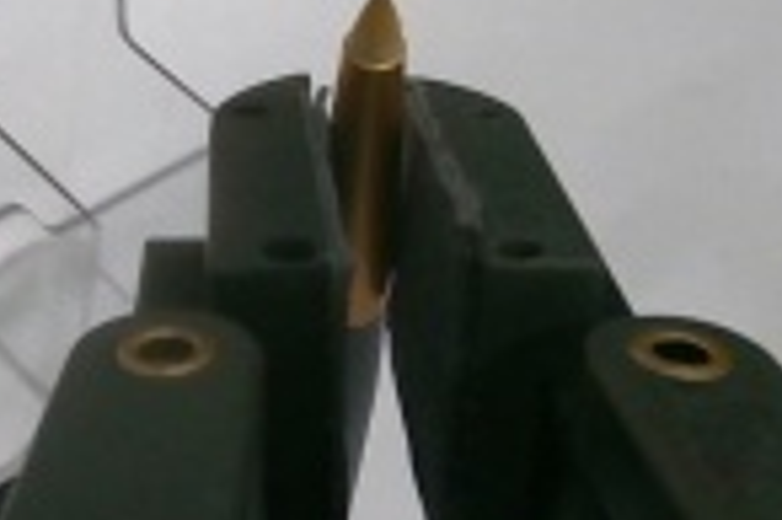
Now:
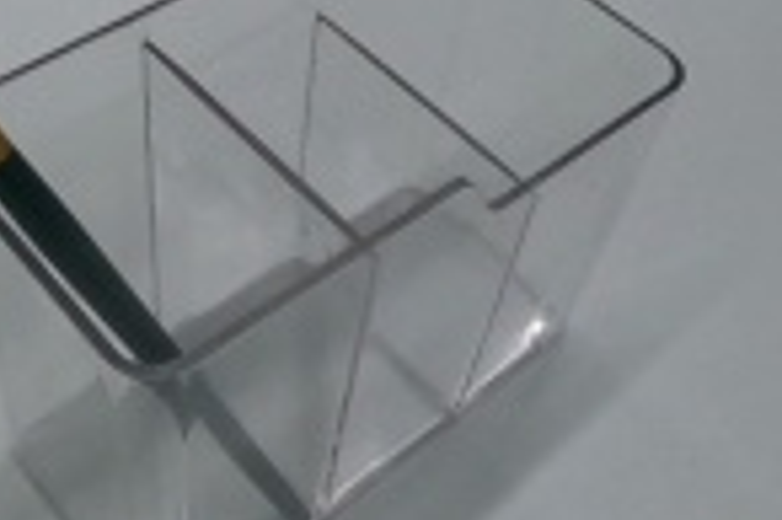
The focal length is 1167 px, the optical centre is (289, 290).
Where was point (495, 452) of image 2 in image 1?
hidden
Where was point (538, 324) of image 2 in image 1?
hidden
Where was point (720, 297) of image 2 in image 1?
hidden
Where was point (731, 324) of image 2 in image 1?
hidden
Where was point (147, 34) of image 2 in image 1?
out of view
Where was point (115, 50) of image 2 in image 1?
out of view
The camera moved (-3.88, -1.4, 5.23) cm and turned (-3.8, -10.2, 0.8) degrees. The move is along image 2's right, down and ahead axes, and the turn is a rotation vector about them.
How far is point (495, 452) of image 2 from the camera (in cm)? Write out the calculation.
Match in image 1: hidden, so can't triangulate
Estimated depth: about 26.6 cm
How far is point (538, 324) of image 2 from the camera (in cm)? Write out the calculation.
Match in image 1: hidden, so can't triangulate
Estimated depth: about 26.3 cm
